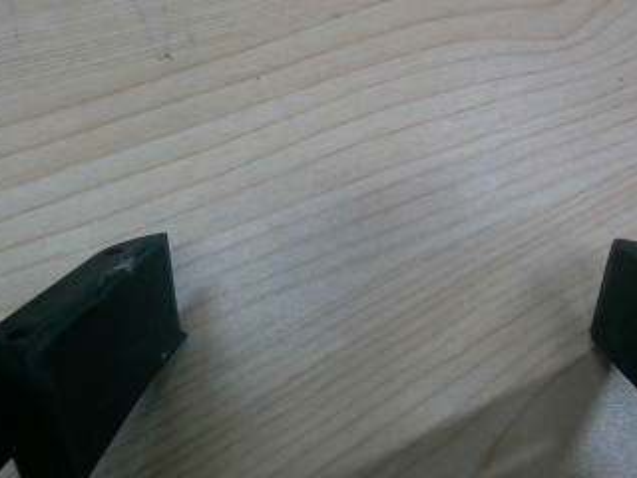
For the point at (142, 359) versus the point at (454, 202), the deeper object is the point at (454, 202).
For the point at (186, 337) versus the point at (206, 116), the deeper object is the point at (206, 116).
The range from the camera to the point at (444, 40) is 142mm.
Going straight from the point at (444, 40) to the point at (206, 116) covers 82mm.
